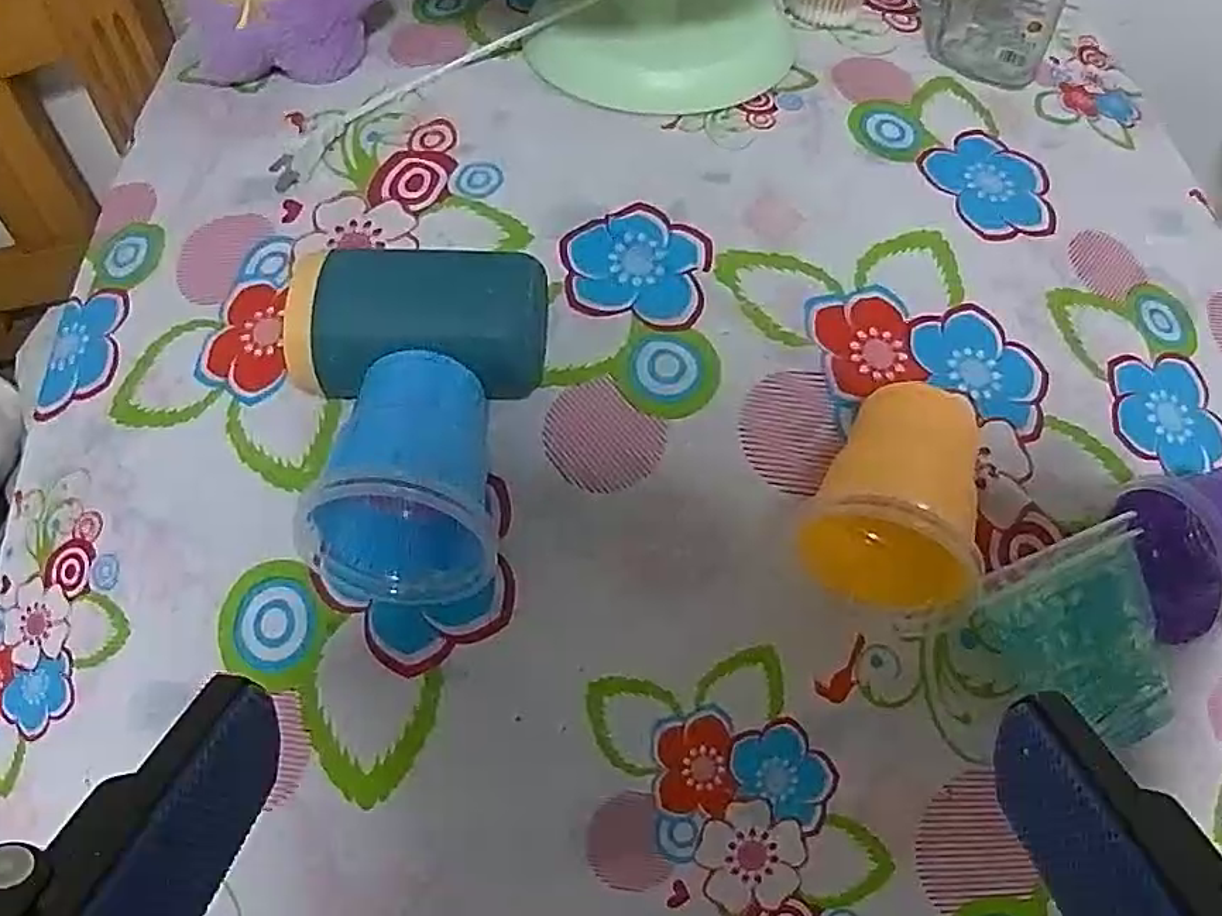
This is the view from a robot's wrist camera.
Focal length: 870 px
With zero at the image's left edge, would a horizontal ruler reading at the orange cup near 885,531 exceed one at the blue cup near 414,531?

yes

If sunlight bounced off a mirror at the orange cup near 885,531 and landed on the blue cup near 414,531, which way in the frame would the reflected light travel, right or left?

left

